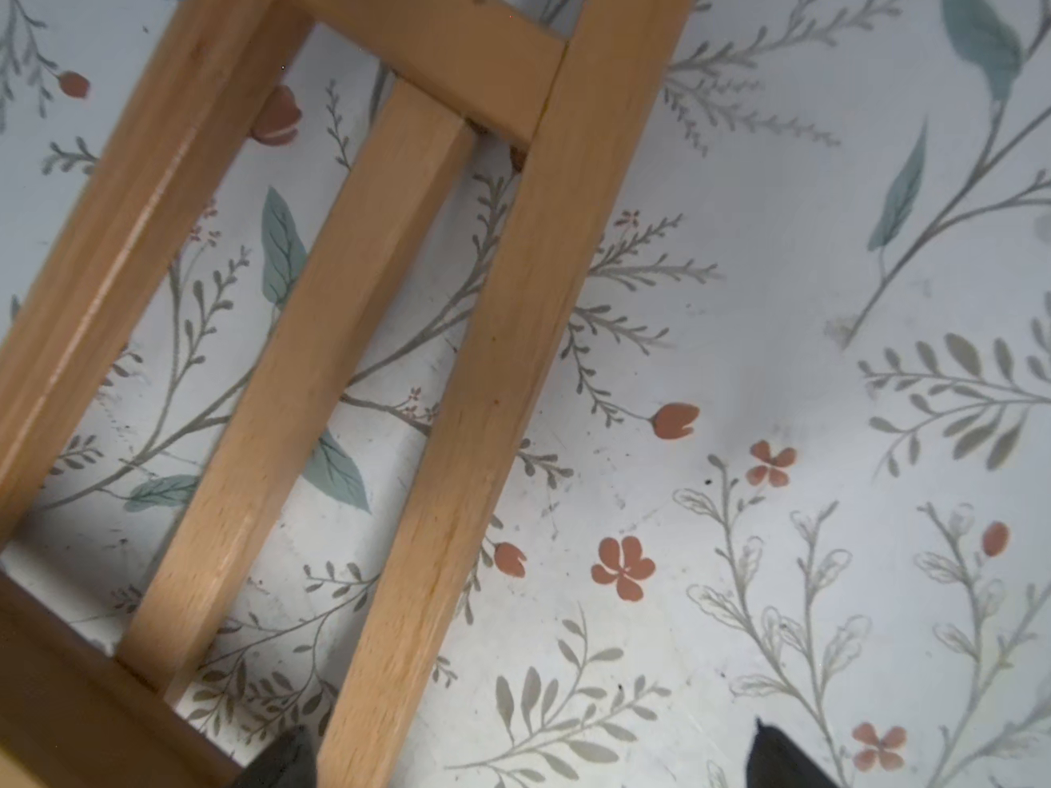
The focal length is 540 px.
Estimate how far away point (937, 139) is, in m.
0.123
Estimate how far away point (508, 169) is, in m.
0.141
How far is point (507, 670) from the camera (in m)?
0.156
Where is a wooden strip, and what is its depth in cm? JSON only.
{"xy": [622, 57], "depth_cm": 11.1}
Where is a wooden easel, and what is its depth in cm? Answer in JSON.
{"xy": [36, 726], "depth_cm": 13.1}
